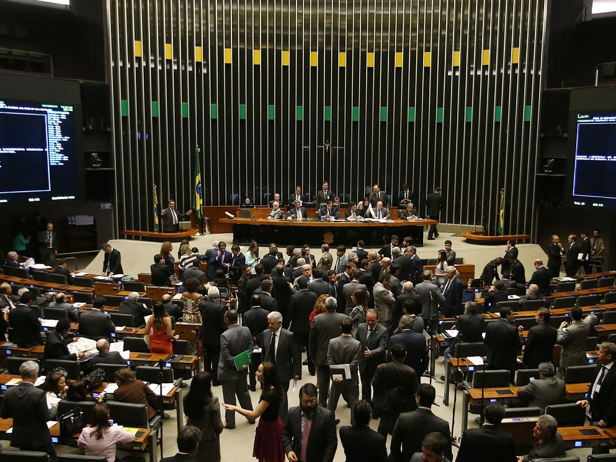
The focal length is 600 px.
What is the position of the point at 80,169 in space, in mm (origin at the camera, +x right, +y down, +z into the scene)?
(-5652, -1529, 15335)

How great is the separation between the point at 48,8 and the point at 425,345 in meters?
16.2

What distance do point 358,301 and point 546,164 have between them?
1187 cm

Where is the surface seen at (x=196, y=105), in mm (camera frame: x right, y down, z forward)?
(-3331, -3761, 18285)

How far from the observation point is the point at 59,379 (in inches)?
225

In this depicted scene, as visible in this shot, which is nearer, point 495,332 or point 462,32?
point 495,332

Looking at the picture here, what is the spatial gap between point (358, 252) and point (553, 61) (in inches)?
407

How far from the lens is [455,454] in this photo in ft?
19.6

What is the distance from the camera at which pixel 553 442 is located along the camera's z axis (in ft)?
15.5

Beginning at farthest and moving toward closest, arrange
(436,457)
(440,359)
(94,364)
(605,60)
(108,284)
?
(605,60) > (108,284) > (440,359) > (94,364) > (436,457)

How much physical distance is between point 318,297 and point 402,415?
3212 millimetres

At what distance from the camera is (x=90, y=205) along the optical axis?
16769 mm

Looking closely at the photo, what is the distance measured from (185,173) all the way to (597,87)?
1159cm

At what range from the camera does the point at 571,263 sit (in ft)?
43.3

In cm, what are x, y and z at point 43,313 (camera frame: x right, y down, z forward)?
(-378, 118, 883)

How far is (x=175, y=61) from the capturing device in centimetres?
1784

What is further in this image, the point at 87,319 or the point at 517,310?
the point at 517,310

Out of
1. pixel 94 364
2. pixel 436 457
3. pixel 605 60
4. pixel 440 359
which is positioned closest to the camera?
pixel 436 457

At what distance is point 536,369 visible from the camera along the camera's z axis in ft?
21.5

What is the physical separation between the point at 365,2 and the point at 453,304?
41.1 ft

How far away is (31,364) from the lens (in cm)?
522

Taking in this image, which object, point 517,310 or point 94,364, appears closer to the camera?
point 94,364

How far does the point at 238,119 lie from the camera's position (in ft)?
61.7
